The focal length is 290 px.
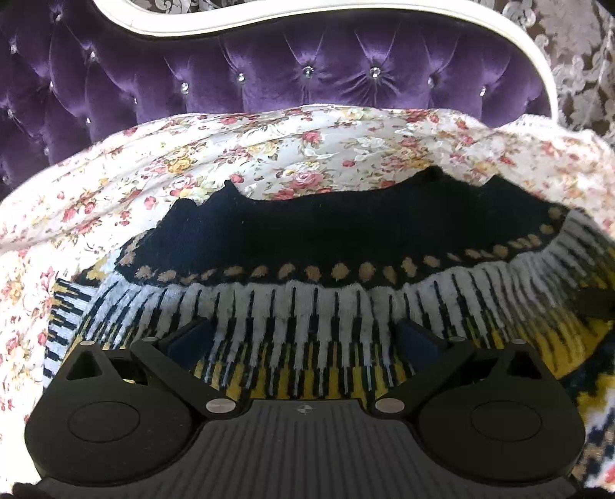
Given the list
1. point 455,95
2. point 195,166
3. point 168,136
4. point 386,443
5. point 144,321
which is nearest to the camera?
point 386,443

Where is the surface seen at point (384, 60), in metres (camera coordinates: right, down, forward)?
(0.110, -0.266, 0.309)

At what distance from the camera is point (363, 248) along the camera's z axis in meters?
0.16

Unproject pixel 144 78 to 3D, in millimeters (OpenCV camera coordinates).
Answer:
(-242, -271, 323)

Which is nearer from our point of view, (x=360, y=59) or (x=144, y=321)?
(x=144, y=321)

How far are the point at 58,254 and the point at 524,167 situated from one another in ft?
1.64

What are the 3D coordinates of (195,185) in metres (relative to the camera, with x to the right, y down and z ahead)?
(-0.094, -0.062, 0.232)

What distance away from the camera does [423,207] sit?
0.19m

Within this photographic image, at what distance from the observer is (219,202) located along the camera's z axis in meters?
0.20

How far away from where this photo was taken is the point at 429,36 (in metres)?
0.28

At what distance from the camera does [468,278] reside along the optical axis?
13.5 centimetres

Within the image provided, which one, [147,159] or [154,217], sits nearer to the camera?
[154,217]

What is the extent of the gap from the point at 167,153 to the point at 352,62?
0.868ft

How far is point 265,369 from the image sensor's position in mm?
115

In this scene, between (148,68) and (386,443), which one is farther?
(148,68)

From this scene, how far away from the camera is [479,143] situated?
285mm

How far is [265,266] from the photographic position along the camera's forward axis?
0.15m

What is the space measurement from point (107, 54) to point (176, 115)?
0.578ft

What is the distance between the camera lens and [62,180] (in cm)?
25.2

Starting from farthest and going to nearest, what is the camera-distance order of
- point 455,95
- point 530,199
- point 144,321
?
point 455,95 → point 530,199 → point 144,321

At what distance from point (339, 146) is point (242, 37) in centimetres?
23.2

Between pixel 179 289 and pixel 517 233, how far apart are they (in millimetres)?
221

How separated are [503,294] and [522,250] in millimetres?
49
